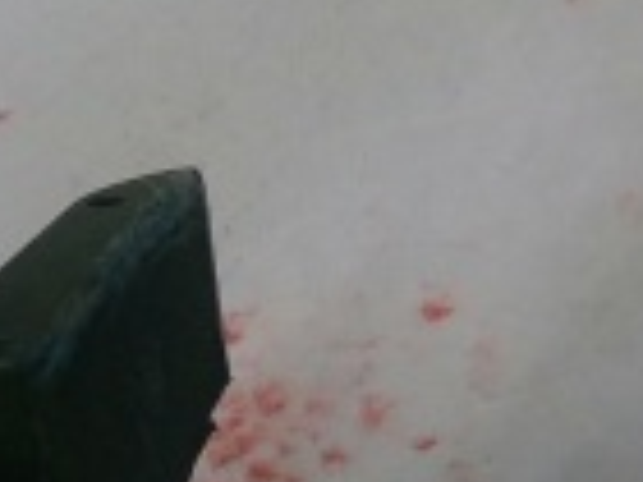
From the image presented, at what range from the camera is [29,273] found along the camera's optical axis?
0.09 meters

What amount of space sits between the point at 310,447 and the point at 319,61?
0.245 feet

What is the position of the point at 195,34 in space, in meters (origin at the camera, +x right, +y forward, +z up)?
(-0.023, 0.200, 0.039)

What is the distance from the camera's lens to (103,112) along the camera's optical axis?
0.20 m

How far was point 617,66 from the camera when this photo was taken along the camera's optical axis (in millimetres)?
161

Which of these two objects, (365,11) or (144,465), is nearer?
(144,465)

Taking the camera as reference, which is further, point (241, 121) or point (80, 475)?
point (241, 121)

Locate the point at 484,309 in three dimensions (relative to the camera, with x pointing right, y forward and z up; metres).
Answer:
(0.024, 0.144, -0.010)

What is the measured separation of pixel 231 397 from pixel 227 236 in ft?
0.10

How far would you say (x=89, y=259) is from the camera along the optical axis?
9.0 centimetres

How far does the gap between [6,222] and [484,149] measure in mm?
86

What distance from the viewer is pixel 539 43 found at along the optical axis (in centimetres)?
17.0

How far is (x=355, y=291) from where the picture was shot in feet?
0.51

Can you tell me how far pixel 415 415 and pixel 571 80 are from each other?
63 mm

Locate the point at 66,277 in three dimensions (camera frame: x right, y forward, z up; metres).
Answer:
(-0.021, 0.088, -0.003)

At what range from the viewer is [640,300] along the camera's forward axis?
0.14 metres

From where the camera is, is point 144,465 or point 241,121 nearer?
point 144,465

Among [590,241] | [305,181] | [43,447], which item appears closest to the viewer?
[43,447]

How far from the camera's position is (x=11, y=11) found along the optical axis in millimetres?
223

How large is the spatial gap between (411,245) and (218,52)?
0.06 meters

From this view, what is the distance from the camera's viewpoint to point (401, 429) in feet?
0.45

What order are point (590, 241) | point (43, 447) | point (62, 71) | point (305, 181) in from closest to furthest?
1. point (43, 447)
2. point (590, 241)
3. point (305, 181)
4. point (62, 71)

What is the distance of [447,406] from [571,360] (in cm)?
1.8
